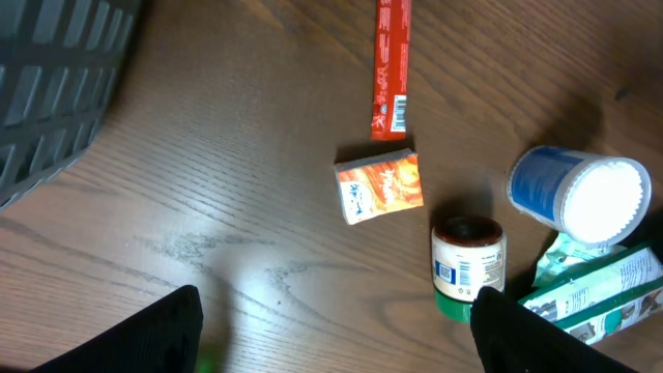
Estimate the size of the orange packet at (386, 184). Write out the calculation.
True span: about 7.1 cm
Opposite edges: (340, 195), (418, 178)
Span in the image = sqrt((418 - 340)^2 + (195 - 178)^2) = 80 px
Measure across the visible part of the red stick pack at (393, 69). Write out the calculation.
True span: about 2.9 cm
Opposite edges: (374, 69), (407, 70)
Span in the image = sqrt((407 - 374)^2 + (70 - 69)^2) = 33 px
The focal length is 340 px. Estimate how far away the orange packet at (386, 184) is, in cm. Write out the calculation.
Depth = focal length * true span / span in the image = 340 * 7.1 / 80 = 30.2 cm
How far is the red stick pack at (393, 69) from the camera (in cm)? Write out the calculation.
Depth = focal length * true span / span in the image = 340 * 2.9 / 33 = 29.9 cm
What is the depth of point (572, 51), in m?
0.324
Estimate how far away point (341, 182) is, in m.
0.292
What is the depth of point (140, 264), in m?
0.311
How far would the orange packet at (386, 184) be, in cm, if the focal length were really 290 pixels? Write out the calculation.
Depth = focal length * true span / span in the image = 290 * 7.1 / 80 = 25.7 cm
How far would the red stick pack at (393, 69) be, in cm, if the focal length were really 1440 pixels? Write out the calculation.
Depth = focal length * true span / span in the image = 1440 * 2.9 / 33 = 126.5 cm
